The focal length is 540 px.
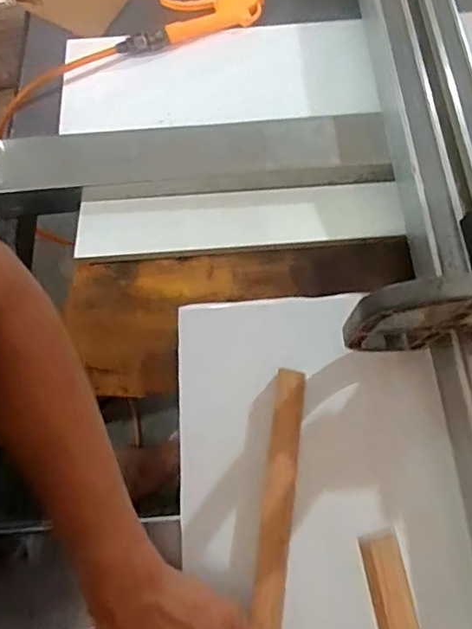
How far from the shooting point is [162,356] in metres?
0.547

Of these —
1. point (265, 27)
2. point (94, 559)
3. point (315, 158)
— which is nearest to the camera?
point (94, 559)

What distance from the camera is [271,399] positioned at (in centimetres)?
48.6

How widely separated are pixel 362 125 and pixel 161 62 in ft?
0.864

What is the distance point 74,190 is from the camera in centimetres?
57.0

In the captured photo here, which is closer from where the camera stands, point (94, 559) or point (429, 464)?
point (94, 559)

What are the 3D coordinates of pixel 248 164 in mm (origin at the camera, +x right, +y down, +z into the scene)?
(13, -168, 567)

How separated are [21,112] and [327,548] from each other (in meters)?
0.555

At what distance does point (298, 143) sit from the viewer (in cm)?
56.6

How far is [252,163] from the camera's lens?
567mm

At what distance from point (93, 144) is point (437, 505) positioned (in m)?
0.494

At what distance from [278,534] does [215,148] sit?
0.375 m

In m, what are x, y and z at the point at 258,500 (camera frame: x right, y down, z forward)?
(0.019, 0.143, 0.471)

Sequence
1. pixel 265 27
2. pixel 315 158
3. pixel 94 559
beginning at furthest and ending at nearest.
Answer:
pixel 265 27, pixel 315 158, pixel 94 559

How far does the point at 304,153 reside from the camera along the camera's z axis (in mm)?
564

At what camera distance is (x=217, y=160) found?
570 millimetres

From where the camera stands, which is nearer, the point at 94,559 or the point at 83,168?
the point at 94,559

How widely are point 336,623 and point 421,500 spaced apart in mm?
122

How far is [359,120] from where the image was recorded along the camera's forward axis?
0.567 metres

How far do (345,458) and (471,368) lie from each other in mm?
135

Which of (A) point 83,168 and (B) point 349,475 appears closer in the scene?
(B) point 349,475

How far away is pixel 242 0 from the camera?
24.61 inches

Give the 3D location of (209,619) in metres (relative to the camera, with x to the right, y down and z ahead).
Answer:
(-0.018, 0.203, 0.421)
